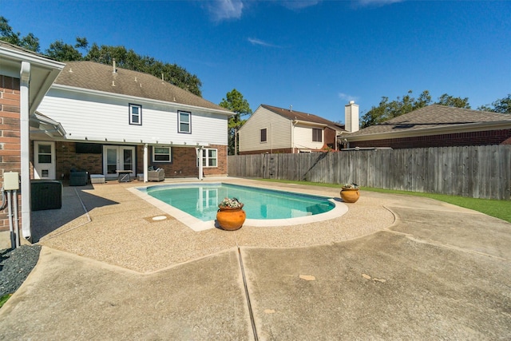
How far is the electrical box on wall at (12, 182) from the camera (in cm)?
350.4
